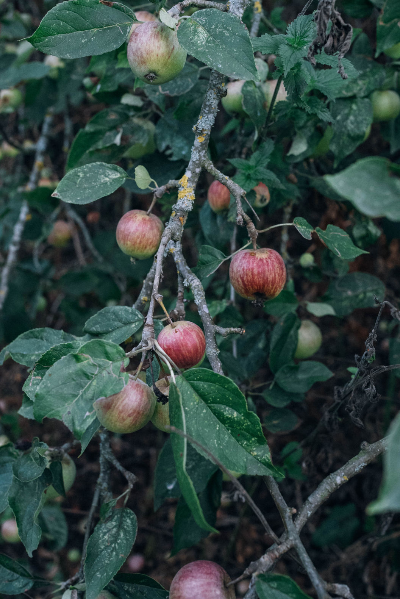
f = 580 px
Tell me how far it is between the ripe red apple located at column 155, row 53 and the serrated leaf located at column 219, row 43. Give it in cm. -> 5.9 centimetres
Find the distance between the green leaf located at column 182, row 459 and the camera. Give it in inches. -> 16.4 inches
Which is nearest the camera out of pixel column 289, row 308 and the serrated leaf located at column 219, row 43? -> the serrated leaf located at column 219, row 43
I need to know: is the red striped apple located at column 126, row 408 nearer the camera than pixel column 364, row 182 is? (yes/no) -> no
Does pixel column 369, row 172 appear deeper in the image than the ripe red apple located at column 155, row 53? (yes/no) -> no
